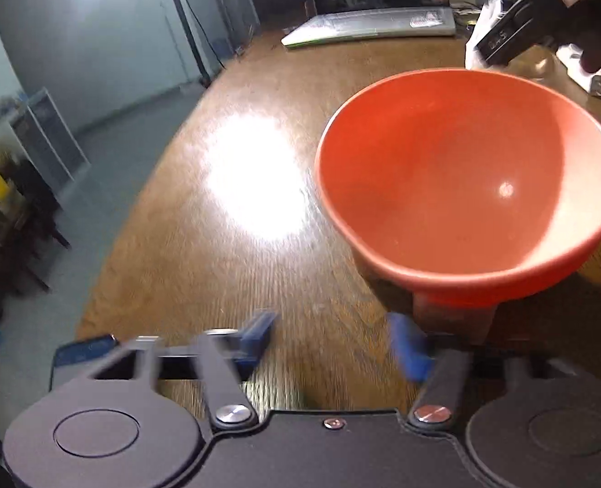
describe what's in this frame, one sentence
A gripper with blurry blue-tipped fingers is over a shiny brown wooden table, facing a large orange-red bowl, with a silver device at the far end and a grey floor off to the left.
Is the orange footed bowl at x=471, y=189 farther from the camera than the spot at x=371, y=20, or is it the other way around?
The spot at x=371, y=20 is the farther one.
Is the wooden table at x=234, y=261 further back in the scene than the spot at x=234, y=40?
no
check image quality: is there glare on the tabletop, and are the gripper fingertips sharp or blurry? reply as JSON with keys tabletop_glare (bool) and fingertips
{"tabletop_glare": true, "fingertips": "blurry"}
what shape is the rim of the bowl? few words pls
round, looks oval from this angle
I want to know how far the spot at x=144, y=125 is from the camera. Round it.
Looks like 260 cm.
